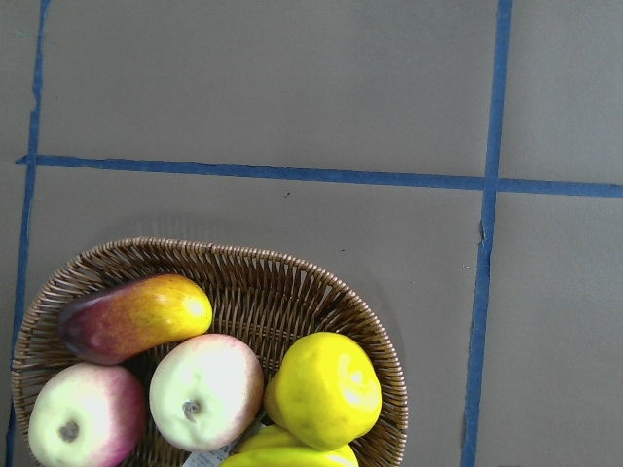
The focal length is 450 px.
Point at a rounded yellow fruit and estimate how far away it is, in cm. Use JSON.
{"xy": [323, 394], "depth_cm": 28.7}
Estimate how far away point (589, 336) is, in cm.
33.4
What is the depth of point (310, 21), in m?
0.370
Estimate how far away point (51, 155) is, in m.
0.407
